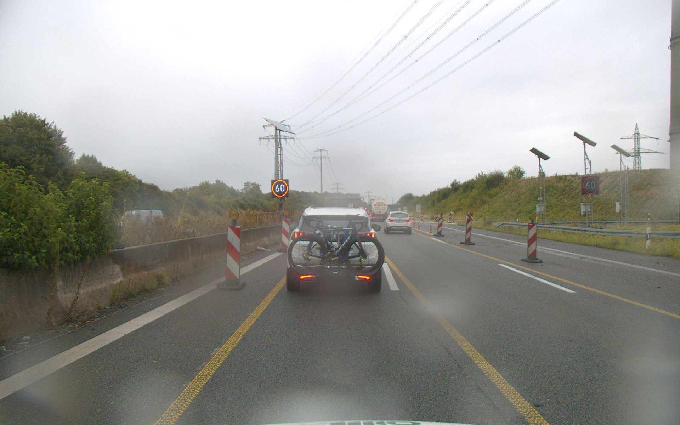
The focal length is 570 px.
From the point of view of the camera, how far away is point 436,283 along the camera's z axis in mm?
12149

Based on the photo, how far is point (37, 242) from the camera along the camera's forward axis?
23.3 feet

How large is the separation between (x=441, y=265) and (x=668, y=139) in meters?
73.0

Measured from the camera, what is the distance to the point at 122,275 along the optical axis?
31.9 ft

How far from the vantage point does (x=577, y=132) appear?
1427 inches

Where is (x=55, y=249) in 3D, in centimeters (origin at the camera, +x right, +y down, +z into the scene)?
(-356, 47, 701)

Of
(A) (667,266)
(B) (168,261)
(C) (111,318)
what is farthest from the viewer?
(A) (667,266)

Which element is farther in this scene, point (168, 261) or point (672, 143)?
point (672, 143)

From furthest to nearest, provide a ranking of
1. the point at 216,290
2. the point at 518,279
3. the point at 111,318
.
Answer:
the point at 518,279
the point at 216,290
the point at 111,318

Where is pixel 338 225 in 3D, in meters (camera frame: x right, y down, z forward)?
(-0.13, 0.28, 10.21)

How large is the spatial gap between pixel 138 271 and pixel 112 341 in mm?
4028

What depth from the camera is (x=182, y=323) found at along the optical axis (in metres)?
7.68

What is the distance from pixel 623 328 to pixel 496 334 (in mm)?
1928

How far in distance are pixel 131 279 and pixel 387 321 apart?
4577 millimetres

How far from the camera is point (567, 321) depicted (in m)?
8.10

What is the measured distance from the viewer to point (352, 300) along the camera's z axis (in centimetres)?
951

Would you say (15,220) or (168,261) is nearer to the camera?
(15,220)

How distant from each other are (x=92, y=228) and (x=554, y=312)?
23.1 feet

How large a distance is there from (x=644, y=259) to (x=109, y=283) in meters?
16.8

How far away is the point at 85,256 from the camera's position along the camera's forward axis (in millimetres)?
8146

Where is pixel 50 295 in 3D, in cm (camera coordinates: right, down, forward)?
(-370, 103, 718)

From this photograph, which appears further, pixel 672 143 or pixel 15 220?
pixel 672 143

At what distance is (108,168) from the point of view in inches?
3051
